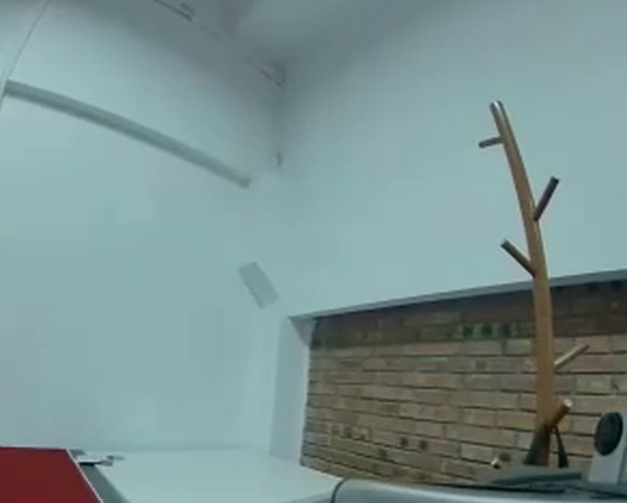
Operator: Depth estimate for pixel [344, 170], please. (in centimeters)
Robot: Depth: 164.9 centimeters.
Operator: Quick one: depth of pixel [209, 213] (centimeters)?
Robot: Pixel [209, 213] sits about 154.0 centimeters away.
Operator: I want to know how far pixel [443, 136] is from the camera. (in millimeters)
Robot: 1358 millimeters from the camera.
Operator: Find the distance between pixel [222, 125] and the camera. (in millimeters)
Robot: The depth is 1737 millimeters.
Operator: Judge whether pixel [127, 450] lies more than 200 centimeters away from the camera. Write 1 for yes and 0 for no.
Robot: 0
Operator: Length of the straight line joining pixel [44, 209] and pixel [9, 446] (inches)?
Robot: I'd say 35.6 inches.
